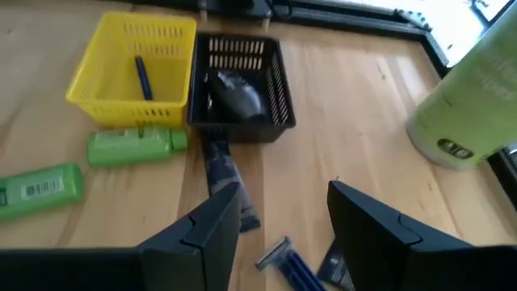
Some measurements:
Input: Quick check: is the dark packet at (221,174) left or right of the hand in the frame?
Output: left
Input: farther from the fingertips — the blue razor at (283,259) or the black basket at (279,97)?
Output: the black basket
Input: Looking at the picture, is the dark packet at (221,174) down or up from the black basket at (279,97)? Just say which.
Output: down
